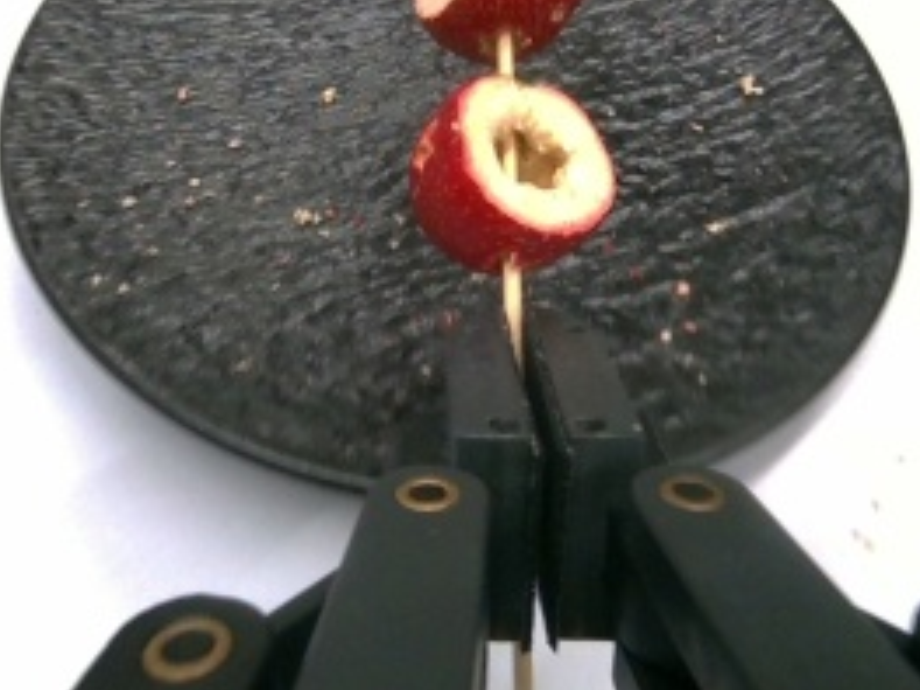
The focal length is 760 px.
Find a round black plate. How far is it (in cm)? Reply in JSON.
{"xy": [239, 267], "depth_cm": 16.0}
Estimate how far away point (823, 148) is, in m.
0.183
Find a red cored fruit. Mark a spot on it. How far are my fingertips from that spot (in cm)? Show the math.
Where the fingertips would meet: pixel (502, 380), depth ≈ 11.4 cm
Red cored fruit: pixel (494, 215), depth ≈ 9.2 cm
Ahead = object depth − fingertip depth = 9.2 − 11.4 = -2.2 cm
Right of the fingertips ≈ -0.3 cm
Down from the fingertips ≈ -2.1 cm
Distance = √(ahead² + right² + down²) = √((-2.2)² + (-0.3)² + (-2.1)²) = 3.1 cm
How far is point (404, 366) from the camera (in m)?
0.151
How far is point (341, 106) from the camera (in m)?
0.189
